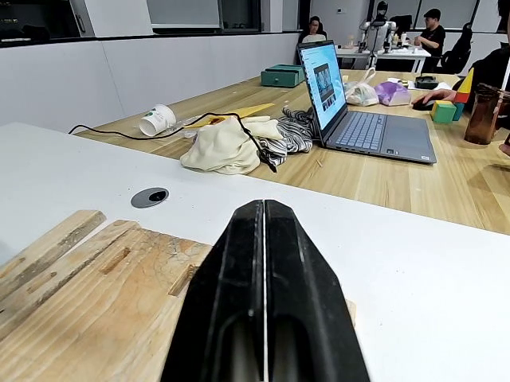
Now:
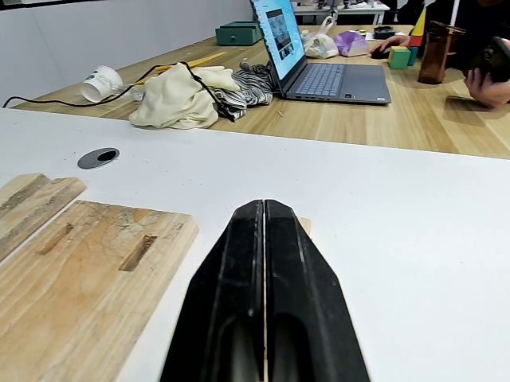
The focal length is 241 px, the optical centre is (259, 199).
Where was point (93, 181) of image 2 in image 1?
[144, 219]
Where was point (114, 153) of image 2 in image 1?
[164, 193]
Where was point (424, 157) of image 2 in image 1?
[474, 232]
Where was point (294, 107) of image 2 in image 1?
[334, 157]
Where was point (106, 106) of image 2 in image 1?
[159, 141]
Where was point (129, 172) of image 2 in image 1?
[176, 215]
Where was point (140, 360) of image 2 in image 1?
out of view
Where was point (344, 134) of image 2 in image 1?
[386, 193]
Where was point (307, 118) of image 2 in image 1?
[347, 172]
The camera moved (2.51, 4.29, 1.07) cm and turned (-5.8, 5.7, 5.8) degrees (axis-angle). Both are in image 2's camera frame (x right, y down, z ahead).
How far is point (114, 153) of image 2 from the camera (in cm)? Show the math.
In image 1: (164, 193)
Lens distortion: small
Corrected for the turn = (164, 193) rotated by (5.8, -5.7, -5.8) degrees = (133, 179)
Parallax in y = 179 − 153 = 26 px
Pixels from centre = 179 − 199 = -20 px
Depth = (focal length × move down − pixels from centre × move ahead) ÷ parallax = (241 × 4.29 − (-20) × 1.07) ÷ 26 = (1033.89 − (-21.4)) ÷ 26 = 1055.29 ÷ 26 = 40.6 cm
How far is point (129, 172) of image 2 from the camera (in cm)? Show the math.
In image 1: (176, 215)
Lens distortion: small
Corrected for the turn = (176, 215) rotated by (5.8, -5.7, -5.8) degrees = (149, 201)
Parallax in y = 201 − 172 = 29 px
Pixels from centre = 201 − 199 = 2 px
Depth = (focal length × move down − pixels from centre × move ahead) ÷ parallax = (241 × 4.29 − 2 × 1.07) ÷ 29 = (1033.89 − 2.14) ÷ 29 = 1031.75 ÷ 29 = 35.6 cm
